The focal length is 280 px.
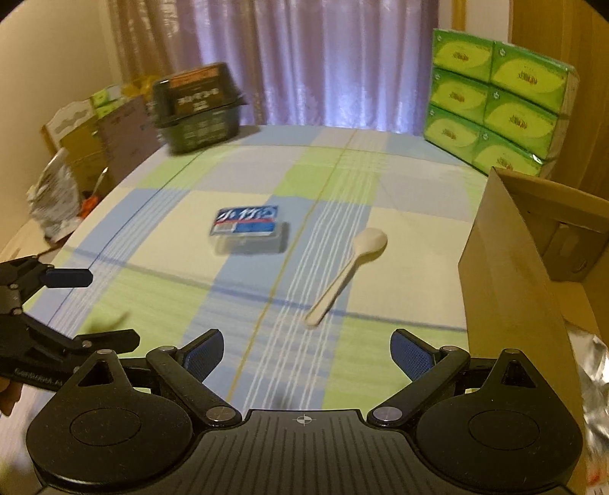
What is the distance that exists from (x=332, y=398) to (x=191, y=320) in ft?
0.52

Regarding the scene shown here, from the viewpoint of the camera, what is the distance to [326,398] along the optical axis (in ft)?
0.69

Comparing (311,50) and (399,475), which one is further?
(311,50)

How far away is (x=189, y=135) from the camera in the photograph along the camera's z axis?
1.689 feet

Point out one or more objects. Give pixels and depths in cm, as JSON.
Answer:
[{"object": "dark green basket", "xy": [198, 113], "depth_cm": 48.3}, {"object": "open cardboard box", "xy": [509, 266], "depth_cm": 16.1}, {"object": "blue label", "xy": [248, 229], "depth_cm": 31.3}, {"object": "white plastic spoon", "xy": [369, 241], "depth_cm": 32.1}]

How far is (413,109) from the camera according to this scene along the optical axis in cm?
118.2

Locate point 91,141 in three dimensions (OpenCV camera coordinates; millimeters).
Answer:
(-849, -489, 830)

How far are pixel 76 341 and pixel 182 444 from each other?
15.4 centimetres

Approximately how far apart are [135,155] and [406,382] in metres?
1.35

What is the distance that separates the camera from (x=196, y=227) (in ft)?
1.22

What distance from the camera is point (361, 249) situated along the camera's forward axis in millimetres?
315

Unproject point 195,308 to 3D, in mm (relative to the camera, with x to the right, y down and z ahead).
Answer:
(-113, 47, 280)

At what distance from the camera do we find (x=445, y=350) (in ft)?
0.29

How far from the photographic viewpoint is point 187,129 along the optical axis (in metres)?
0.50

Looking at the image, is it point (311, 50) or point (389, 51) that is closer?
point (389, 51)

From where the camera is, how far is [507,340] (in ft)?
0.49

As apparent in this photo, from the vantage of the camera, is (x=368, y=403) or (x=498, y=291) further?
(x=368, y=403)

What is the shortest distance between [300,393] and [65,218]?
1161mm
